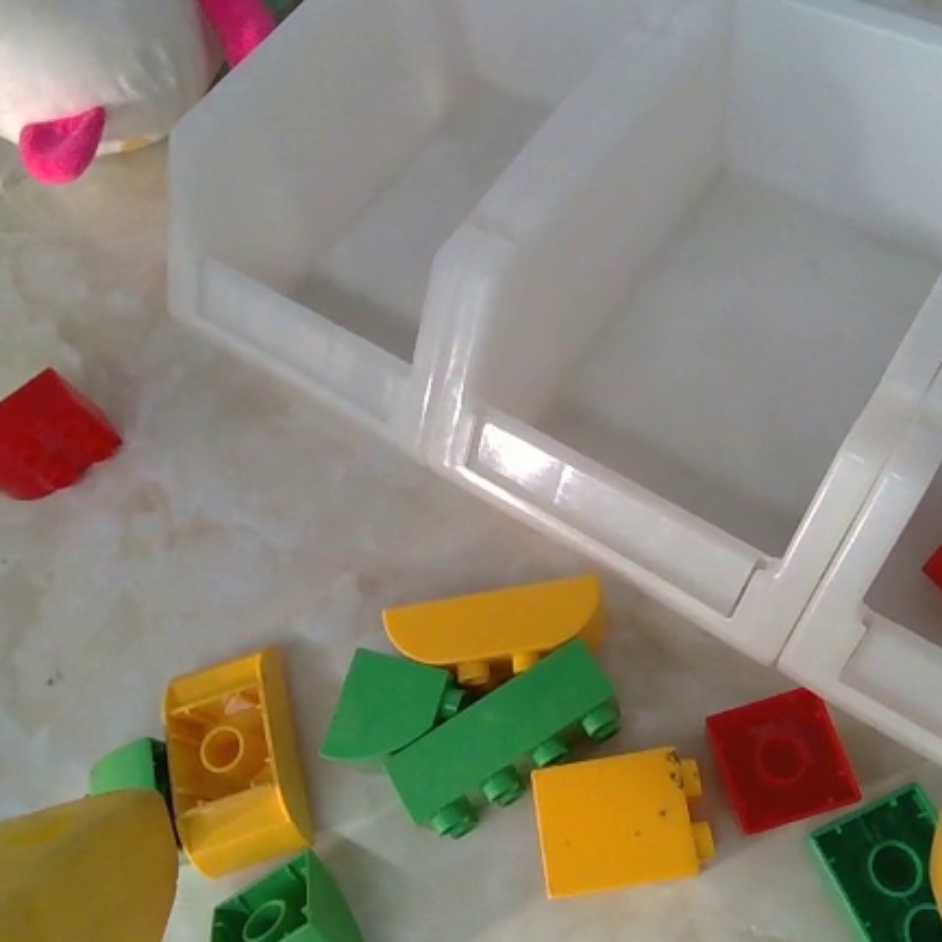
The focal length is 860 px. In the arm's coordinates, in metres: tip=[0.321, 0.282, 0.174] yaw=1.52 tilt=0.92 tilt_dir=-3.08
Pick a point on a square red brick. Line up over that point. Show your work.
Square red brick: pixel (786, 755)
Where the gripper would land: (632, 887)
Gap right in the image ≈ 0.042 m
Gap up in the image ≈ 0.032 m
Image right, in the arm's axes = (cos(yaw), sin(yaw)) = (cos(1.52), sin(1.52)) = (0.051, 0.999)
Image up, in the arm's axes = (-sin(yaw), cos(yaw)) = (-0.999, 0.051)
Move = gap right × image right + gap up × image up = 0.042 × (0.051, 0.999) + 0.032 × (-0.999, 0.051) = (-0.030, 0.044) m
New position = tip + move = (0.321, 0.282) + (-0.030, 0.044) = (0.291, 0.326) m
Length of the move = √((-0.030)² + 0.044²) = 0.053 m
Lined up to begin with (within 0.02 m)? 0.053 ≥ 0.02, so no
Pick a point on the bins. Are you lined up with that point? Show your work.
Bins: pixel (475, 327)
Where the gripper would land: (632, 887)
Gap right in the image ≈ -0.034 m
Gap up in the image ≈ 0.142 m
Image right, in the arm's axes = (cos(yaw), sin(yaw)) = (cos(1.52), sin(1.52)) = (0.051, 0.999)
Image up, in the arm's axes = (-sin(yaw), cos(yaw)) = (-0.999, 0.051)
Move = gap right × image right + gap up × image up = -0.034 × (0.051, 0.999) + 0.142 × (-0.999, 0.051) = (-0.144, -0.027) m
New position = tip + move = (0.321, 0.282) + (-0.144, -0.027) = (0.177, 0.255) m
Length of the move = √((-0.144)² + (-0.027)²) = 0.147 m
Lined up (within 0.02 m)? 0.147 ≥ 0.02, so no
